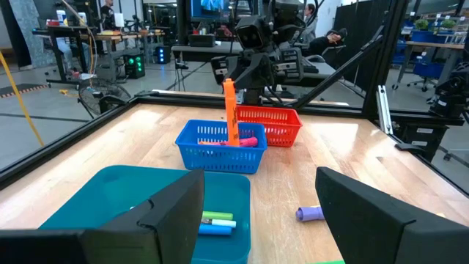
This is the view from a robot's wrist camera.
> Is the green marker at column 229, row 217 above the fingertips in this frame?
no
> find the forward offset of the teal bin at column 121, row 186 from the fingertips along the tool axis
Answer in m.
0.165
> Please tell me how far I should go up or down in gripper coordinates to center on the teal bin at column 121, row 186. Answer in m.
down by 0.111
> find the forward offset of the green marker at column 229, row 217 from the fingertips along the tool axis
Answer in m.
0.142
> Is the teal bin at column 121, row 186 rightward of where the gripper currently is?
no
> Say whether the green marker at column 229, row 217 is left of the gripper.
yes
